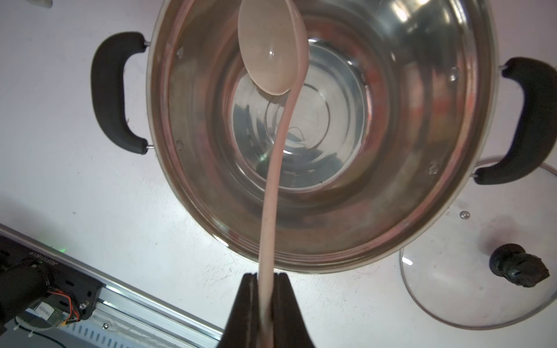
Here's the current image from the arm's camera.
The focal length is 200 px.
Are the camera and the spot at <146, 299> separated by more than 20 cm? Yes
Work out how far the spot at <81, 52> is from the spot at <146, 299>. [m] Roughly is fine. Approximately 0.36 m
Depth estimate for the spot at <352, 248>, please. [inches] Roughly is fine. Approximately 7 in
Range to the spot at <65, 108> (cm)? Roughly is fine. Approximately 28 cm
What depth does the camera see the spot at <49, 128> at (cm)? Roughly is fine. Approximately 28 cm
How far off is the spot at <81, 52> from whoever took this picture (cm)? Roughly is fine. Approximately 26 cm
